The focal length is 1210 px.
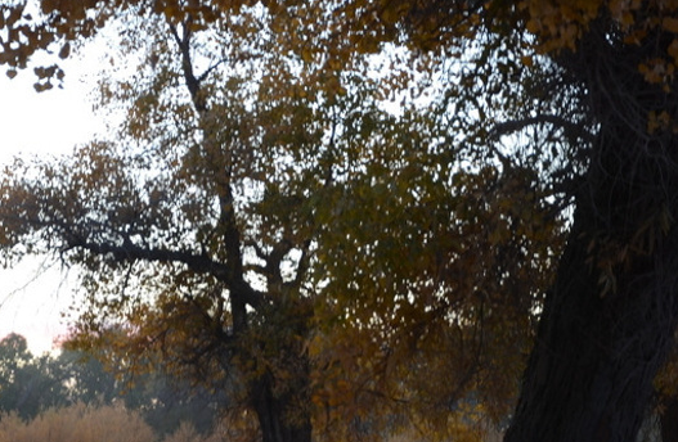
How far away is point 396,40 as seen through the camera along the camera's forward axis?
7.22 meters

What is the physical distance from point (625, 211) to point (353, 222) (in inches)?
149

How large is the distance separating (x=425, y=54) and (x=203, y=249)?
9.58 m

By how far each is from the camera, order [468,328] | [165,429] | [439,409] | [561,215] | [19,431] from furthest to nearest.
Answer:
1. [165,429]
2. [19,431]
3. [439,409]
4. [468,328]
5. [561,215]

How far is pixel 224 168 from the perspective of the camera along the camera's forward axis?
54.1 ft

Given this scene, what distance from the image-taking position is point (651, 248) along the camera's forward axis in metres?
6.00

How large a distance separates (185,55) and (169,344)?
4.32m

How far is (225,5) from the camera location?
623cm

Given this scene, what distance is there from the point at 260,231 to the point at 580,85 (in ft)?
34.2

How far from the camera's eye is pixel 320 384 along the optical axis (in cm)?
1498

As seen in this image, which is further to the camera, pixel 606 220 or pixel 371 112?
pixel 371 112

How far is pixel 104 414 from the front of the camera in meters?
50.6

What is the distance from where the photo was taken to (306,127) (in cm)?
1564

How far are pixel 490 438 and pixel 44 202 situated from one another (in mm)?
31852

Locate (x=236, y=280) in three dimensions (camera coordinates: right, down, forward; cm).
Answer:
(-147, 85, 1728)

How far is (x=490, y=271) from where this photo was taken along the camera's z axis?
7654 mm

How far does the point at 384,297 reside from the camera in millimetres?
9476

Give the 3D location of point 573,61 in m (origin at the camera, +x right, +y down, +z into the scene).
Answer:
(1.20, -0.83, 6.42)

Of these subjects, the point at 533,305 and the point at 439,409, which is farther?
the point at 439,409

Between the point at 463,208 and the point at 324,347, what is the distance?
6.10m

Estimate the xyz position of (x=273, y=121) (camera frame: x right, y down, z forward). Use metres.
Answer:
(-0.86, -1.31, 15.91)

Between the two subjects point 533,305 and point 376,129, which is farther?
point 376,129

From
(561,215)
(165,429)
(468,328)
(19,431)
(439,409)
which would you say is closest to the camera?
(561,215)
